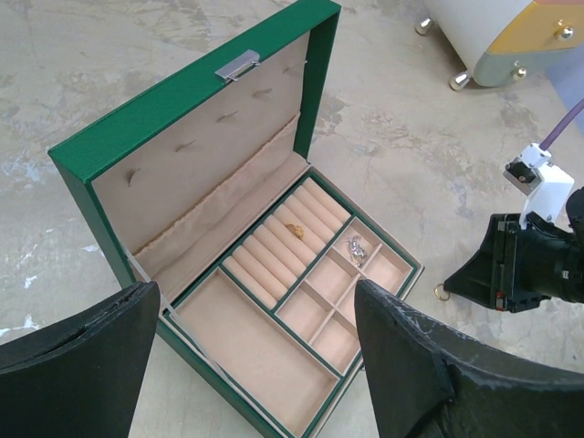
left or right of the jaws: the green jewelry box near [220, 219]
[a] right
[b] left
b
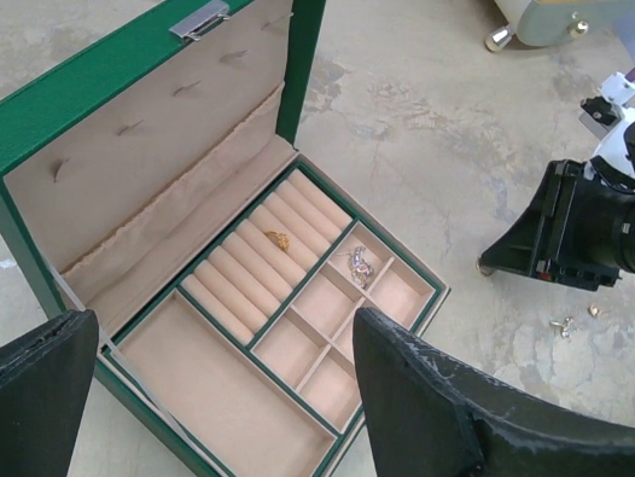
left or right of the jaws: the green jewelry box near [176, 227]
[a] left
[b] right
a
